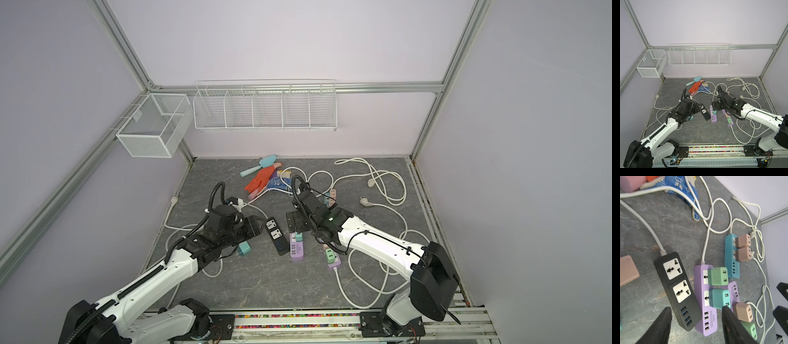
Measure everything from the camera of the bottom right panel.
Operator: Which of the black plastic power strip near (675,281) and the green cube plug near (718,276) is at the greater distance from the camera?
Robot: It would be the green cube plug.
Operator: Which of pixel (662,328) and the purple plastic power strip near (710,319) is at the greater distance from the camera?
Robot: It would be the purple plastic power strip near (710,319).
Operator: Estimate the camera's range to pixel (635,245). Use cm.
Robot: Looks like 18.0 cm.
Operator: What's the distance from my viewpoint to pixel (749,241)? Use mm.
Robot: It's 358 mm away.
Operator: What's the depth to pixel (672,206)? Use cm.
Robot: It's roughly 25.3 cm from the lens.
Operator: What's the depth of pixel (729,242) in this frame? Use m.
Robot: That's 0.375 m.
